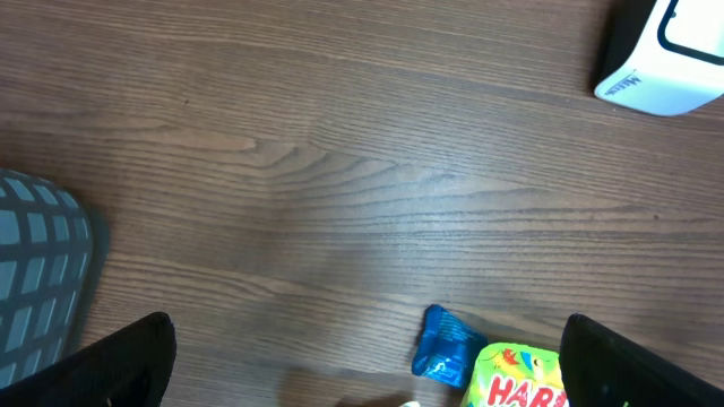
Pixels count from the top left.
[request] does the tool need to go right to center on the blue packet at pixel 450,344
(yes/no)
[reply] yes
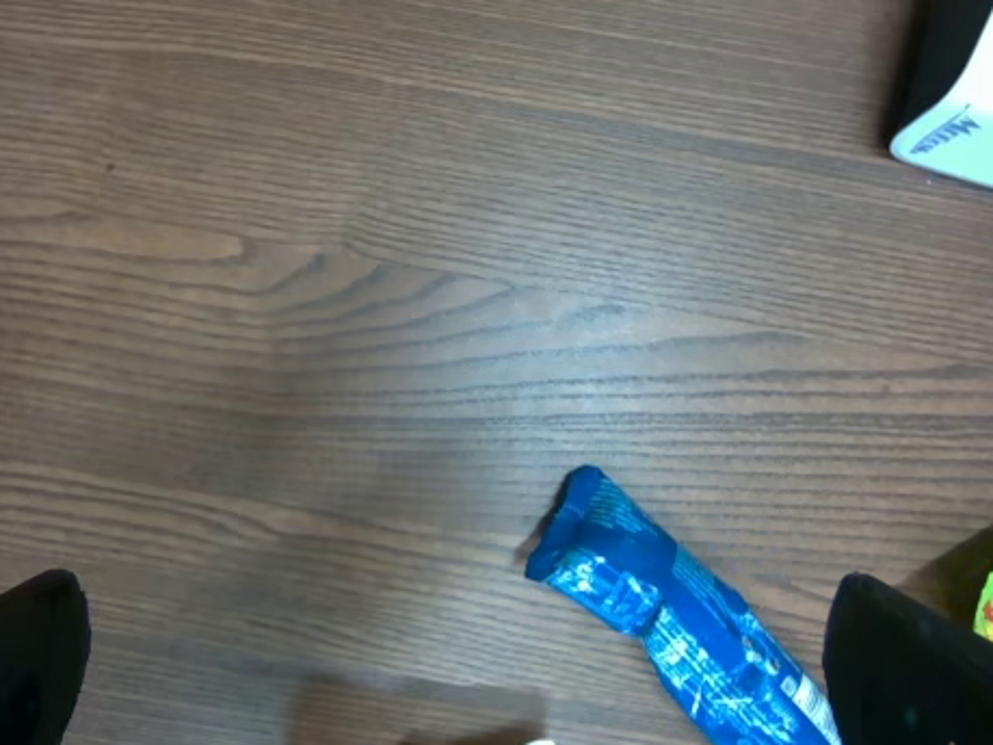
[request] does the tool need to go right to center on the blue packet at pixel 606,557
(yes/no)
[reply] yes
